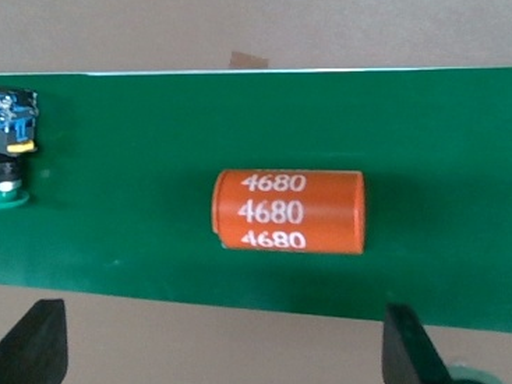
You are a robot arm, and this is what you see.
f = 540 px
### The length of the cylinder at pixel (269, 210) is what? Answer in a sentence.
I make the cylinder at pixel (269, 210) about 7.7 centimeters.

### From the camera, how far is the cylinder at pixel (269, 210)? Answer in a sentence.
I'd estimate 26.4 centimeters.

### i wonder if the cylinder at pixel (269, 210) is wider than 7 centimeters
No

